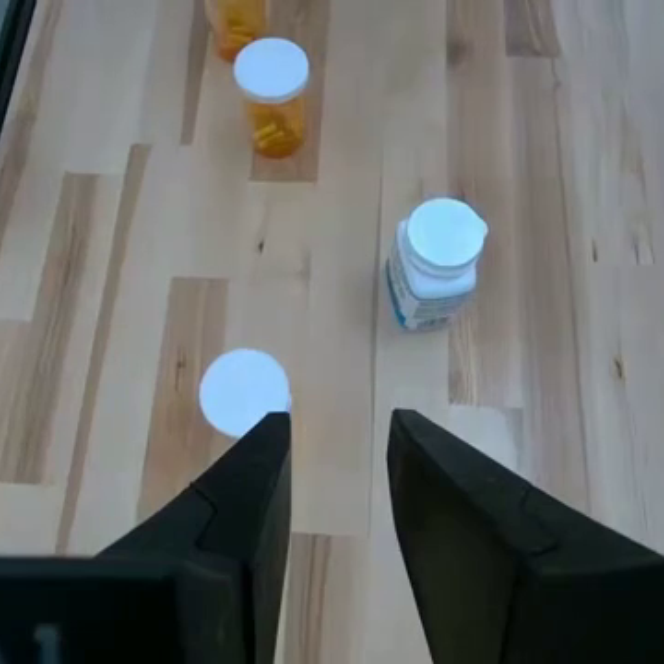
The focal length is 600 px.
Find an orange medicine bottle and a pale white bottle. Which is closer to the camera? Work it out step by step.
Orange medicine bottle: at (270, 67), depth ≈ 36.3 cm
Pale white bottle: at (443, 231), depth ≈ 30.3 cm
Compare the depths: 30.3 < 36.3
Closer: pale white bottle
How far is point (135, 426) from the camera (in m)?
0.364
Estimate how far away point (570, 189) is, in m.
0.401
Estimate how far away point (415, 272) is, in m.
0.314
